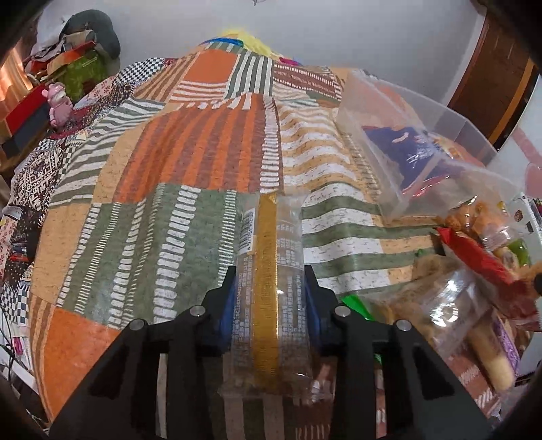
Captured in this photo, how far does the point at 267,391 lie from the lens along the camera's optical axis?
64 millimetres

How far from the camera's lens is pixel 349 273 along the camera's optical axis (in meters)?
0.126

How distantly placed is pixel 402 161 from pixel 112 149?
31.6cm

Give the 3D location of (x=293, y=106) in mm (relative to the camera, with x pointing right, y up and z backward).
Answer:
(32, 164, -273)

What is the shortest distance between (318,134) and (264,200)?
12.1 cm

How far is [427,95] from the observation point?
1.365m

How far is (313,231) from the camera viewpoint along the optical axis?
15.8cm

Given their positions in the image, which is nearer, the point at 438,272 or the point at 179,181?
the point at 438,272

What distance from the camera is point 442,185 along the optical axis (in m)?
0.121

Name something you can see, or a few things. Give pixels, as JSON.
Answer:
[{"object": "gold band", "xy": [267, 288]}]

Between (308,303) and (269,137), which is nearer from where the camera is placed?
(308,303)

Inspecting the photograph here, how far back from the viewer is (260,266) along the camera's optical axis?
101 mm

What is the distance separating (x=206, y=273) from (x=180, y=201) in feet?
0.208

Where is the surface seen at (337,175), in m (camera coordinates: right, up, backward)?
(0.056, 0.037, -0.168)

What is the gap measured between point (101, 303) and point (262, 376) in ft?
0.445

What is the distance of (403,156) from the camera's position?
127 mm

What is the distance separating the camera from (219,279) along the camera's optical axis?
0.427 feet

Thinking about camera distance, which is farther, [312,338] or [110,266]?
[110,266]
